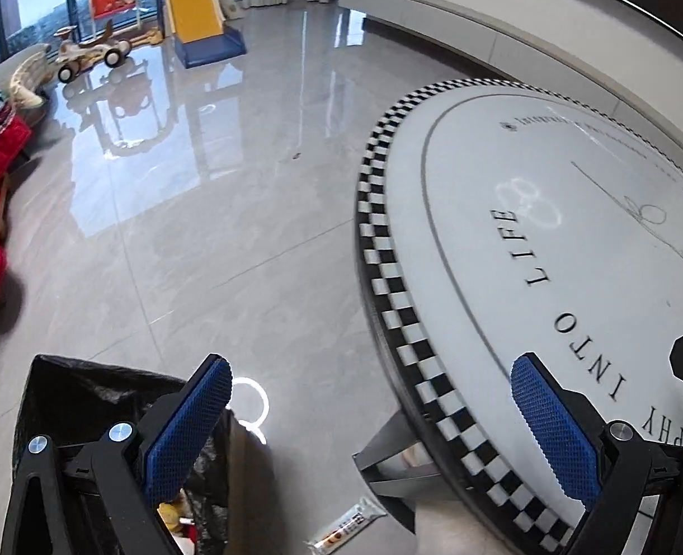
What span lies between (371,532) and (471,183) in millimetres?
516

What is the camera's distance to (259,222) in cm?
79.6

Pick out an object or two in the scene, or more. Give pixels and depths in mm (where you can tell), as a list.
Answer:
- small snack wrapper (349,526): 434 mm
- white round table (596,227): 272 mm
- black trash bag (86,395)
- toy slide (198,20): 1586 mm

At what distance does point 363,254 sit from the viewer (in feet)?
0.746

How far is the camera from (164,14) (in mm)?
1751

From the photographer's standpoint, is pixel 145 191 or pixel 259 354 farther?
pixel 145 191

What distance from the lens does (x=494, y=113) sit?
0.388 m

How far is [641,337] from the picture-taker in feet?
0.652

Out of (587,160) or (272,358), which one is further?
(272,358)

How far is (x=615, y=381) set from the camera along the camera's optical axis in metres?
0.177

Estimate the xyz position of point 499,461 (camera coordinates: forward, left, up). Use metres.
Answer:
(0.150, -0.081, -0.098)

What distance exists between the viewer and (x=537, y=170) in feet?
1.040

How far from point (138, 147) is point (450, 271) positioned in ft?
3.832

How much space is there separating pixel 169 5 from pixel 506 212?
94.58 inches

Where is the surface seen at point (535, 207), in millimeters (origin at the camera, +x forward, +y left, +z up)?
(277, -177, 65)

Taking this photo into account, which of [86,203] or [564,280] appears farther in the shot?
[86,203]

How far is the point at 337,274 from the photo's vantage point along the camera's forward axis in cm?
72.1

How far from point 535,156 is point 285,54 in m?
1.671
